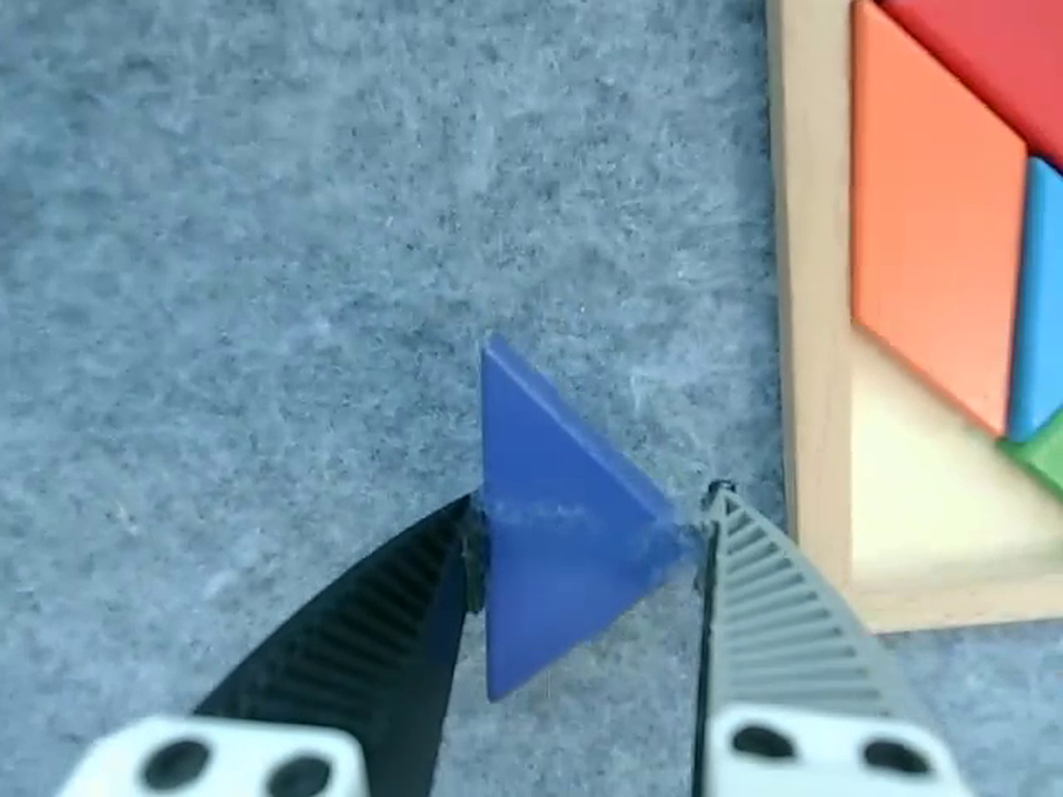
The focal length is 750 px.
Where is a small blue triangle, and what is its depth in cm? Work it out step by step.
Location: (1038, 319)
Edge pixels: (1033, 433), (1053, 170)
Size in the image = √((1053 − 1033)² + (433 − 170)²) = 264 px
Actual size ≈ 4.2 cm
Depth = focal length × actual size / size in the image = 750 × 4.2 / 264 = 11.9 cm
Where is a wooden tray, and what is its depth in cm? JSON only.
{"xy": [924, 523], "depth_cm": 13.9}
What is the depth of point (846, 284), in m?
0.12
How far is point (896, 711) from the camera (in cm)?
7.9
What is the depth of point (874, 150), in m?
0.11
